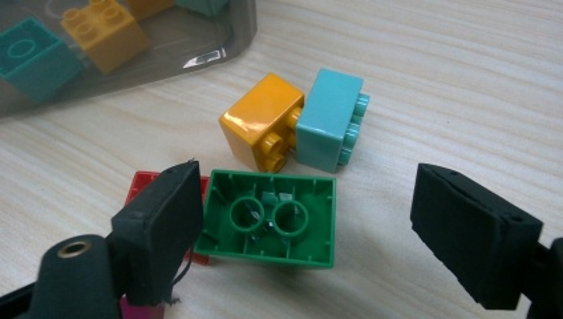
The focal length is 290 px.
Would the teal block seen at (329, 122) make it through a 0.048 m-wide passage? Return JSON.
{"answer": true}
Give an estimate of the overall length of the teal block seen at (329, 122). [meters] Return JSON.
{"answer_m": 0.041}
